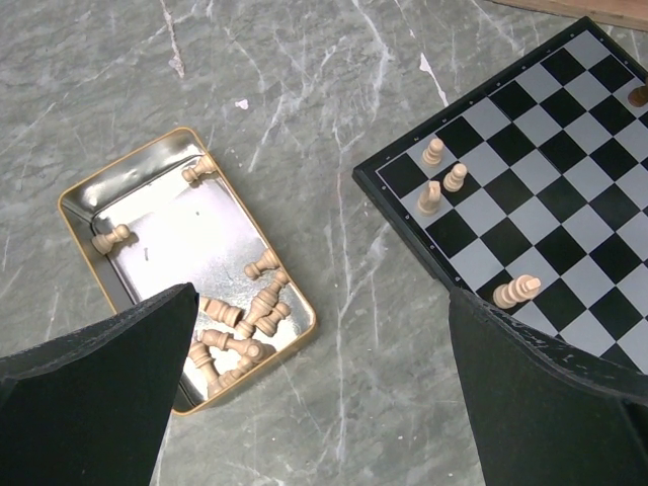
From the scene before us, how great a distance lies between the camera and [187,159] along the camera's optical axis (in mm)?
383

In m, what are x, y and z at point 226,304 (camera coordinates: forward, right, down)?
(0.344, -0.076, 0.048)

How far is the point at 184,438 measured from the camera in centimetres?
32.7

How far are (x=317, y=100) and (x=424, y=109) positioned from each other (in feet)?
0.328

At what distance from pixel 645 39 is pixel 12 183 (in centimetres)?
61.4

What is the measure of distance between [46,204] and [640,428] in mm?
437

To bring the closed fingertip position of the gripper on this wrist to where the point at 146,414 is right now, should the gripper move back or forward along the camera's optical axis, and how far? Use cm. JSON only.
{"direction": "back", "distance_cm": 3.6}

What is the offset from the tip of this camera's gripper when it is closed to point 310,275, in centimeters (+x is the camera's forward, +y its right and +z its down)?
(21.2, -1.0, 0.9)

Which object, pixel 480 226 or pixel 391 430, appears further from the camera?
pixel 480 226

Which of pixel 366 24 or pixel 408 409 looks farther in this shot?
pixel 366 24

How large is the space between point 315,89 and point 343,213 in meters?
0.126

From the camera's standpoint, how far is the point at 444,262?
345 millimetres

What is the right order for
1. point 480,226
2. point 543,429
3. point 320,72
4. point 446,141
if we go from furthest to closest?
point 320,72 → point 446,141 → point 480,226 → point 543,429

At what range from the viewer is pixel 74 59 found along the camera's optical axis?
425mm

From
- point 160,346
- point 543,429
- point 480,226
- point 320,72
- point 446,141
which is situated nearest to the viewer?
point 543,429

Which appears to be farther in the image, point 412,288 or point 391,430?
point 412,288

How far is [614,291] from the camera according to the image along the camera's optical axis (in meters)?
0.336

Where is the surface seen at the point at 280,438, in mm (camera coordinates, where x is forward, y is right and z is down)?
(326, -32, 147)

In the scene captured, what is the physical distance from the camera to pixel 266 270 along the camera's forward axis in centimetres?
35.9

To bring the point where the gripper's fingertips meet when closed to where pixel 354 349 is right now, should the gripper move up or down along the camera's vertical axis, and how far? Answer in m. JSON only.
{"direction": "down", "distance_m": 0.066}

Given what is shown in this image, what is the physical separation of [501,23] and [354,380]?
373mm

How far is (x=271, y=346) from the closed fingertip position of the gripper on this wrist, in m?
0.204

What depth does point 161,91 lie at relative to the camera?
1.356 feet

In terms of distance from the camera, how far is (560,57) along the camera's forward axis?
399mm

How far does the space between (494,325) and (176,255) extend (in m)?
0.308

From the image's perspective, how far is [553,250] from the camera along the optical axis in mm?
346

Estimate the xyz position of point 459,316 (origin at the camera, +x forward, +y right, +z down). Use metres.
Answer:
(0.136, 0.042, 0.023)
